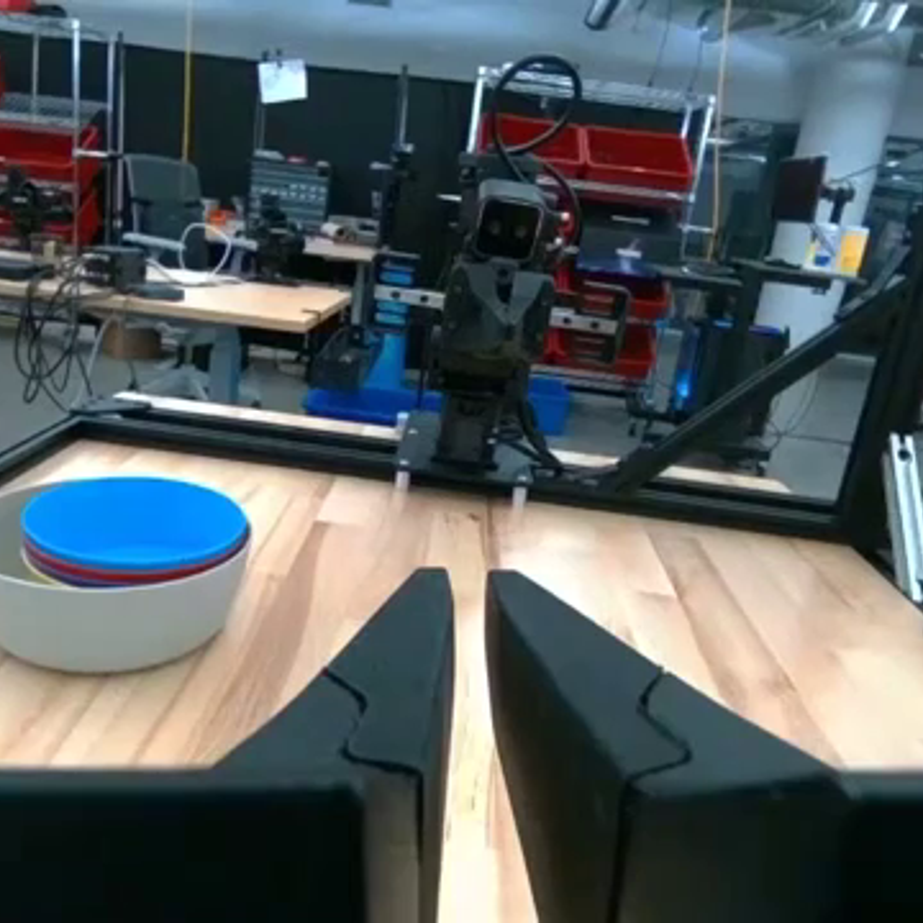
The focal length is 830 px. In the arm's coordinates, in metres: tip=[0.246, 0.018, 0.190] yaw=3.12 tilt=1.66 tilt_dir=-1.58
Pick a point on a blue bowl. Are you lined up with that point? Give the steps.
Blue bowl: pixel (137, 524)
Going straight down, the gripper lands: below the picture
Offset right in the picture ≈ -0.151 m
Offset up in the picture ≈ 0.369 m
Picture right, in the arm's axes = (cos(yaw), sin(yaw)) = (cos(3.12), sin(3.12)) = (-1.000, 0.022)
Picture up, in the arm's axes = (-sin(yaw), cos(yaw)) = (-0.022, -1.000)
Move = offset right × picture right + offset up × picture up = -0.151 × (-1.000, 0.022) + 0.369 × (-0.022, -1.000) = (0.143, -0.372) m
New position = tip + move = (0.246, 0.018) + (0.143, -0.372) = (0.389, -0.354) m
Length of the move = √(0.143² + (-0.372)²) = 0.399 m
Lined up (within 0.02 m)? 0.399 ≥ 0.02, so no
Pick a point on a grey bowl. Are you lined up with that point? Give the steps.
Grey bowl: pixel (103, 616)
Going straight down, the gripper lands: below the picture
Offset right in the picture ≈ -0.137 m
Offset up in the picture ≈ 0.271 m
Picture right, in the arm's axes = (cos(yaw), sin(yaw)) = (cos(3.12), sin(3.12)) = (-1.000, 0.022)
Picture up, in the arm's axes = (-sin(yaw), cos(yaw)) = (-0.022, -1.000)
Move = offset right × picture right + offset up × picture up = -0.137 × (-1.000, 0.022) + 0.271 × (-0.022, -1.000) = (0.131, -0.274) m
New position = tip + move = (0.246, 0.018) + (0.131, -0.274) = (0.377, -0.256) m
Length of the move = √(0.131² + (-0.274)²) = 0.304 m
Lined up (within 0.02 m)? 0.304 ≥ 0.02, so no
